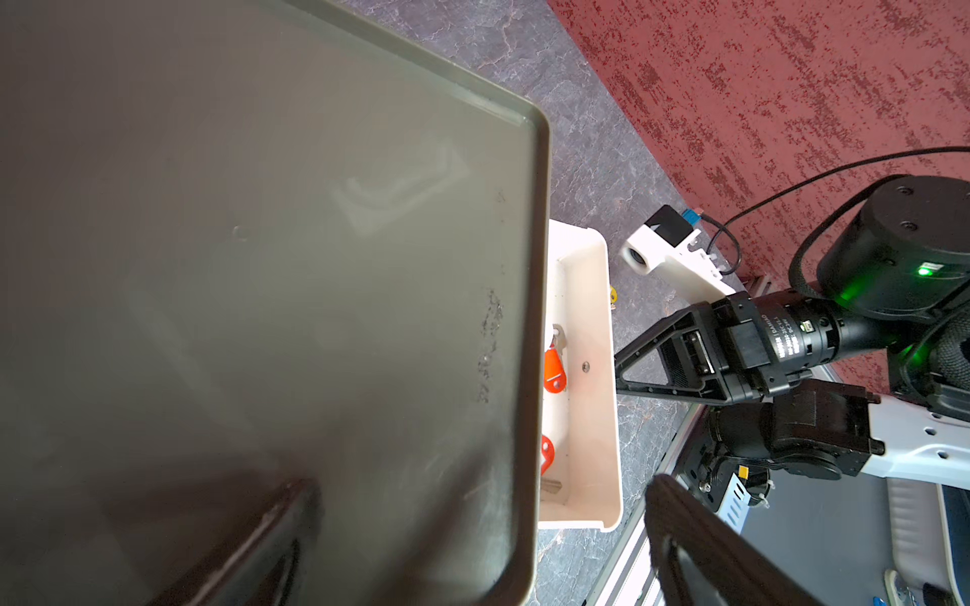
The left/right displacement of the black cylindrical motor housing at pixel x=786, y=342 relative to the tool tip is 0.210 metres to the right.
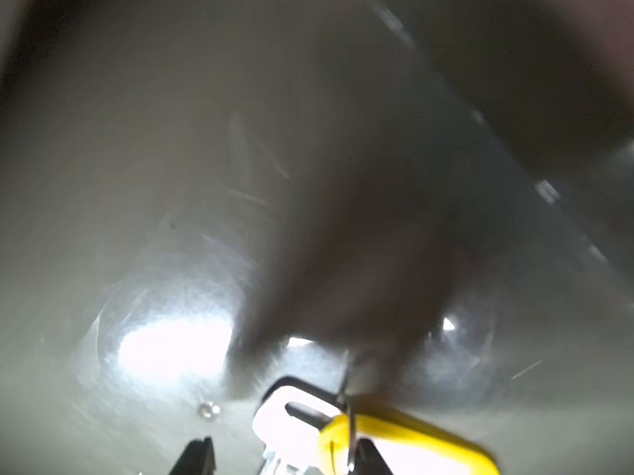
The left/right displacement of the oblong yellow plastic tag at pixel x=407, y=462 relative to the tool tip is 0.033 metres to the right.
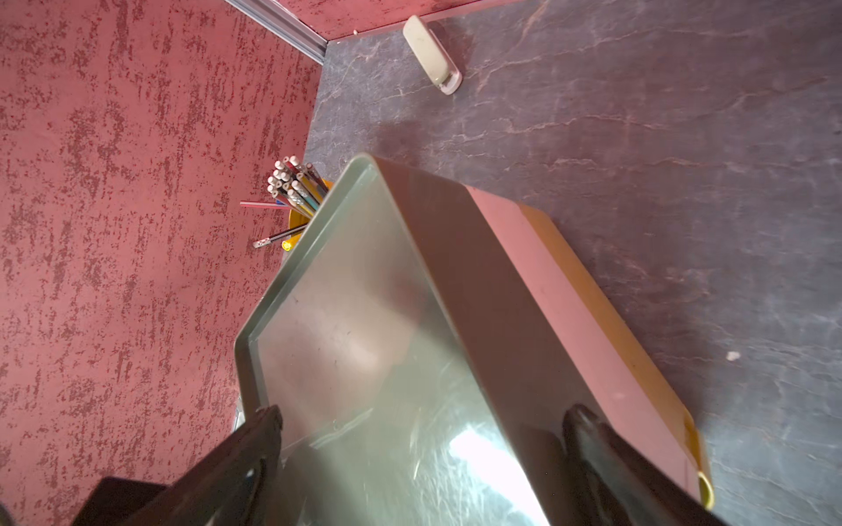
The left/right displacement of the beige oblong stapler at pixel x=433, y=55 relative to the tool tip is 0.017 metres to the right.
